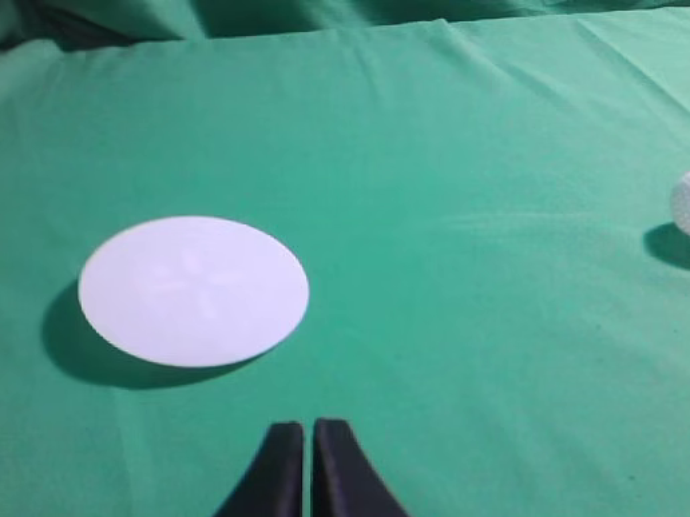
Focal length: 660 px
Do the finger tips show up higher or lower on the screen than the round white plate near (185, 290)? Lower
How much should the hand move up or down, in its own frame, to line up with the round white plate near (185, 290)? Down by 4.5 cm
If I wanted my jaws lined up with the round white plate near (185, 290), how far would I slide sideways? Left by 6.3 cm
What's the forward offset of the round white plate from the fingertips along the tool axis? Approximately 21.7 cm
